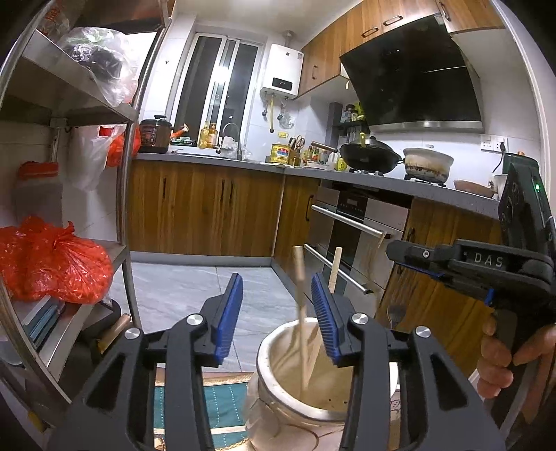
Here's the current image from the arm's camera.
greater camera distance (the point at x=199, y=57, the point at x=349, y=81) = The point at x=199, y=57.
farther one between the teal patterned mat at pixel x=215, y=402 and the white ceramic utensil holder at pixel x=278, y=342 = The teal patterned mat.
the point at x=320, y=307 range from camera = 0.103m.
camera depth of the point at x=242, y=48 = 1.688m.
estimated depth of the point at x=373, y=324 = 0.076m.
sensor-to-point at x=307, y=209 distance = 1.198m.
